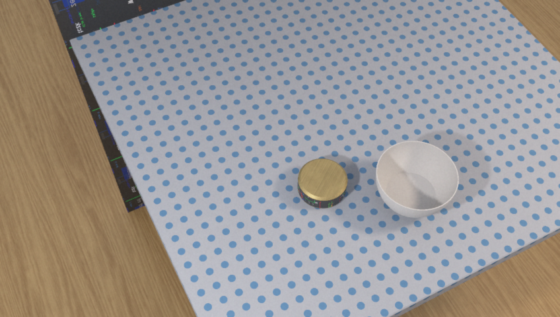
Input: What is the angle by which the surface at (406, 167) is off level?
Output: 57°
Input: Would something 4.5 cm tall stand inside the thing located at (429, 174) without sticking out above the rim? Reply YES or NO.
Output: YES
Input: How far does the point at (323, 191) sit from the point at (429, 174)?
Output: 19.6 cm
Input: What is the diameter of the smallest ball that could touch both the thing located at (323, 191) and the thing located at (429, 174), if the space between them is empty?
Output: 4.9 cm
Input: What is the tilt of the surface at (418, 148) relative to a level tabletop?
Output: 81°
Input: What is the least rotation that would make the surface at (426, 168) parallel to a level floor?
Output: 60°
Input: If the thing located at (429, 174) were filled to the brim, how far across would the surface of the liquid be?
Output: 13.3 cm
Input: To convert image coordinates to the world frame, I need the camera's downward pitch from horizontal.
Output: 56°
